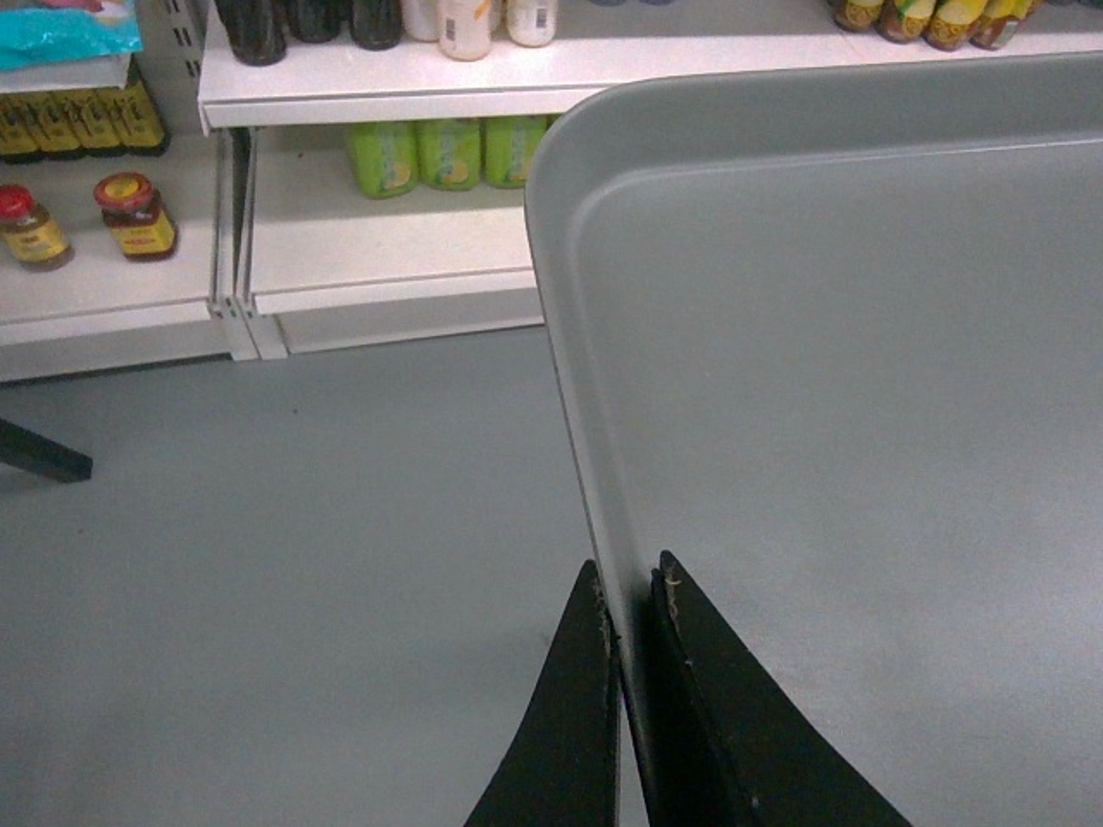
How far is it from the jar at (135, 216) over to the tray at (821, 285), in inches? Format: JSON
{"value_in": 41.4}
5 inches of clearance, enough for the jar at (135, 216)? Format: JSON
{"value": true}
Which is closer to where the photo was taken from, the tray at (821, 285) or the jar at (135, 216)? Format: JSON
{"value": "tray"}
